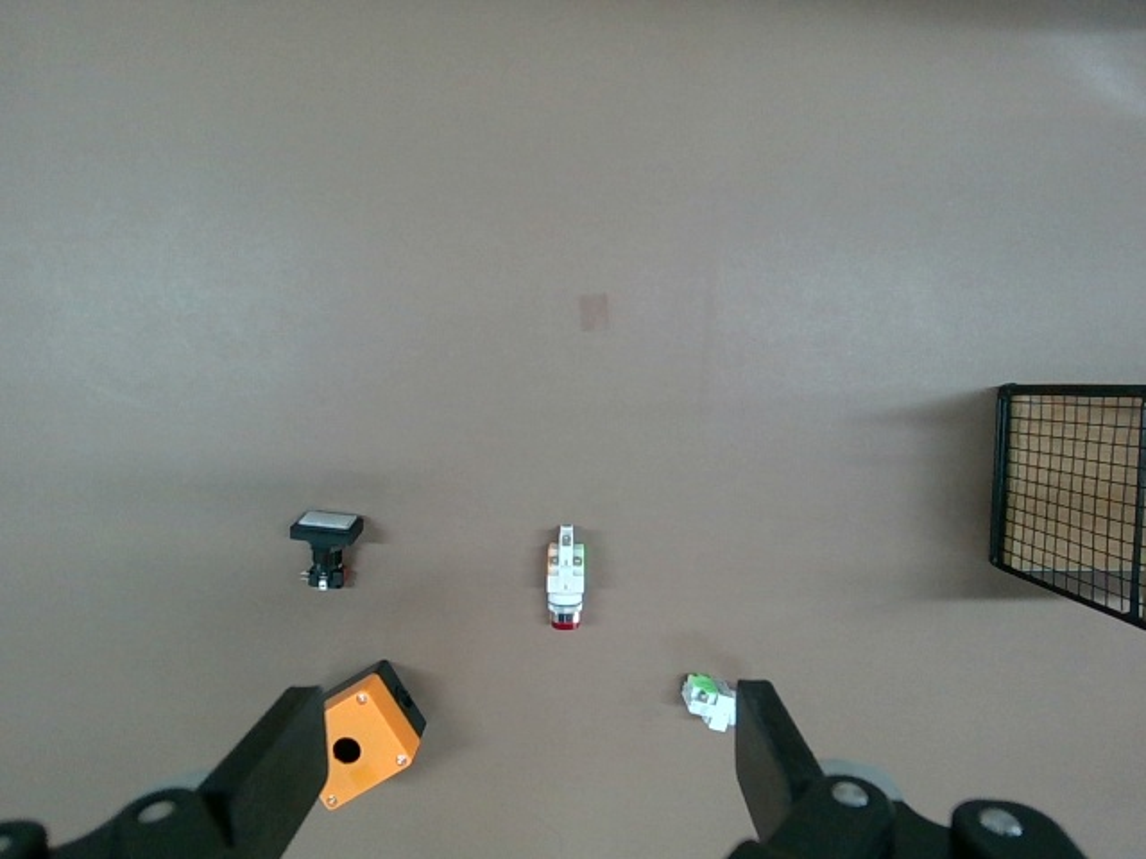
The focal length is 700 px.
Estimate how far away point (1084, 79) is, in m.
0.568
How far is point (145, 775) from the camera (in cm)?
59.8
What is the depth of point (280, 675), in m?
0.594
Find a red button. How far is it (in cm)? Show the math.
Location: (568, 577)
Edge pixels: (564, 525), (564, 629)
Size in pixels = 629 - 525 = 104 px
Real size ≈ 8.4 cm
Depth = focal length × real size / size in pixels = 700 × 8.4 / 104 = 56.5 cm
